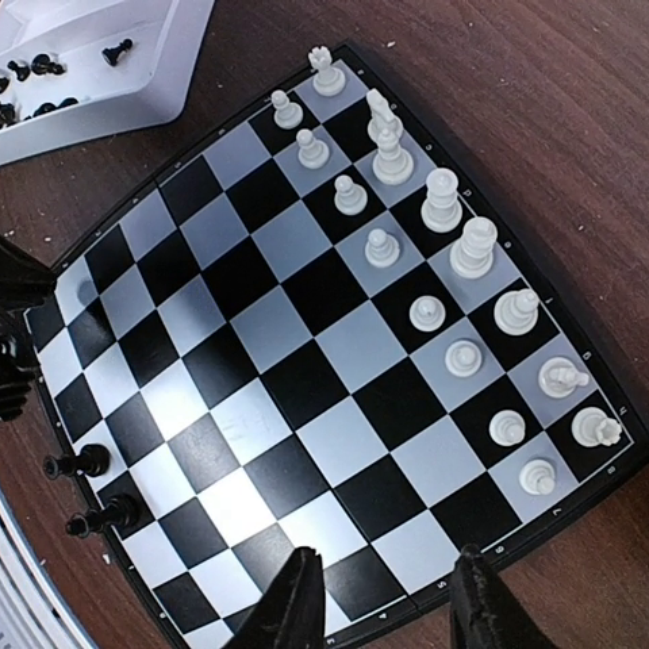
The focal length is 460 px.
In the plane at right angles to the fingers, the tool must move to align with the pawn at pixel column 352, row 196 by 1.5 cm left and 5.7 cm up.
To center on the board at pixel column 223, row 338, the arm must translate left.
In the gripper's forward direction, the gap from the tips to the board measures 13.2 cm.
